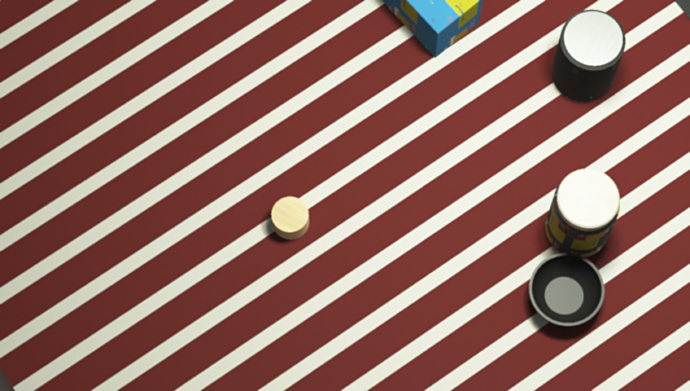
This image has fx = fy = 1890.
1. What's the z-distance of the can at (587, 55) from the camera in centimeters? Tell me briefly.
Approximately 212 centimetres.
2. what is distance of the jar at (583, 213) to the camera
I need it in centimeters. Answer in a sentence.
I'd say 206 centimetres.
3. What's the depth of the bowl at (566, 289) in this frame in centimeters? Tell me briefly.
Roughly 215 centimetres from the viewpoint.
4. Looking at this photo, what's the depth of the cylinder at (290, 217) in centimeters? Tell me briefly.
Somewhere near 215 centimetres.
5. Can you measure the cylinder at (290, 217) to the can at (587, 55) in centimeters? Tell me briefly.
Just about 38 centimetres.
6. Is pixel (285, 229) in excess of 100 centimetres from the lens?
Yes
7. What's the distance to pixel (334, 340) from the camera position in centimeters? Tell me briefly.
Approximately 214 centimetres.
